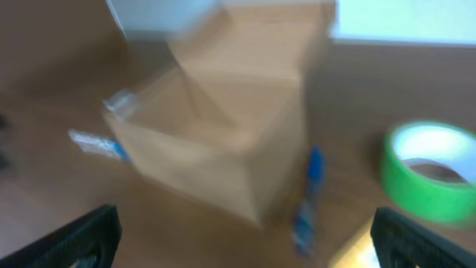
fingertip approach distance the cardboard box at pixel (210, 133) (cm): 29.3
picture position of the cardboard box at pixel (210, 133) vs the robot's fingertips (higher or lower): higher
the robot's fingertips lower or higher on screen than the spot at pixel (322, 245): higher
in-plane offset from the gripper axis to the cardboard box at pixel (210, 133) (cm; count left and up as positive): [5.8, -11.7]
